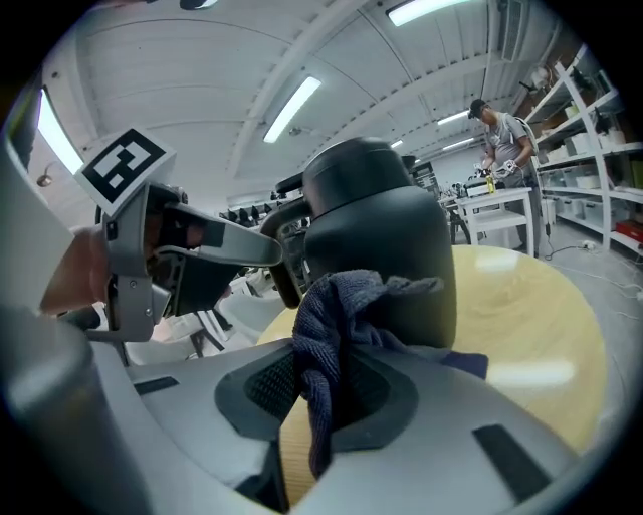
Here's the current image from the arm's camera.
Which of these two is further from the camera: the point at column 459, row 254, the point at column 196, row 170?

That's the point at column 196, row 170.

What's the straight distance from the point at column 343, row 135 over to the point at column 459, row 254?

Looks like 3.57 m.

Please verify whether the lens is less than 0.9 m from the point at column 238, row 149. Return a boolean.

False

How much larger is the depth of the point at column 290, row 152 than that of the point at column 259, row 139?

The point at column 290, row 152 sits 0.79 m further back.

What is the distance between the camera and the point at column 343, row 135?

It's about 2.68 m away.

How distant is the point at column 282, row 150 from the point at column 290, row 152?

0.24 m

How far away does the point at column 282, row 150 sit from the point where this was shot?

Maybe 2.72 m.

